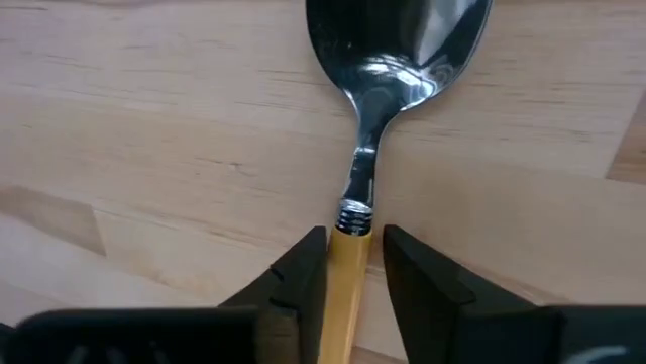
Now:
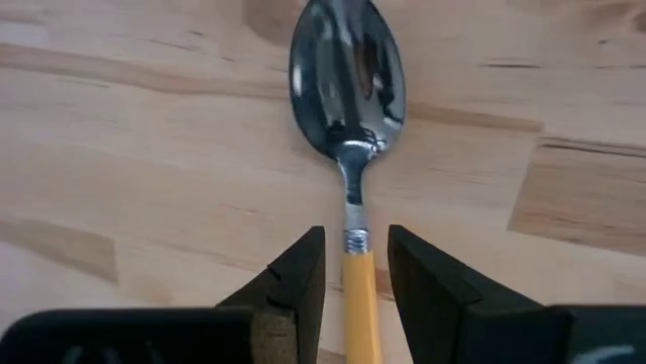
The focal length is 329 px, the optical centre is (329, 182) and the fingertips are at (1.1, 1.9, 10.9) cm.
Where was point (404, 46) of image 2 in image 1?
out of view
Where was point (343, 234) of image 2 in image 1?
[339, 202]
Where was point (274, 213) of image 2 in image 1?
[262, 168]
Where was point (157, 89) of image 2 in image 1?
[105, 4]
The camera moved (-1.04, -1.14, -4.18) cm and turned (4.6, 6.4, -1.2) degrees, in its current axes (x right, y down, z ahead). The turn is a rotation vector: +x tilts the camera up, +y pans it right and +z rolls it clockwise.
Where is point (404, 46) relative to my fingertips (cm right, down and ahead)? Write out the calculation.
Same point in image 1: out of view, so can't triangulate
Depth by eye ≈ 12.1 cm
Right of the camera = (x - centre x) * depth / focal length = (404 - 329) * 12.1 / 329 = 2.8 cm
Down from the camera = (y - centre y) * depth / focal length = (46 - 182) * 12.1 / 329 = -5.0 cm
From the fingertips = (right, down, depth) - fingertips = (2.8, -5.0, 12.1) - (1.1, 1.9, 10.9) = (1.7, -6.9, 1.2) cm
Between the fingers? no
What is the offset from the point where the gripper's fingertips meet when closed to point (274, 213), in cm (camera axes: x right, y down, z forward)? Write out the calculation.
Same point in image 1: (262, 168)
Lens distortion: small
Without the rotation = (262, 168) rotated by (-4.6, -6.4, 1.2) degrees = (223, 193)
Parallax in x = 223 - 274 = -51 px
Pixels from centre = 223 - 329 = -106 px
Depth = (focal length * move right - pixels from centre * move ahead) / parallax = (329 * (-1.04) - (-106) * (-4.18)) / (-51) = (-342.16 - 443.08) / (-51) = -785.24 / (-51) = 15.4 cm
Right of the camera = (x - centre x) * depth / focal length = (274 - 329) * 15.4 / 329 = -2.6 cm
Down from the camera = (y - centre y) * depth / focal length = (213 - 182) * 15.4 / 329 = 1.5 cm
From the fingertips = (right, down, depth) - fingertips = (-2.6, 1.5, 15.4) - (1.1, 1.9, 10.9) = (-3.7, -0.4, 4.5) cm
Between the fingers? no
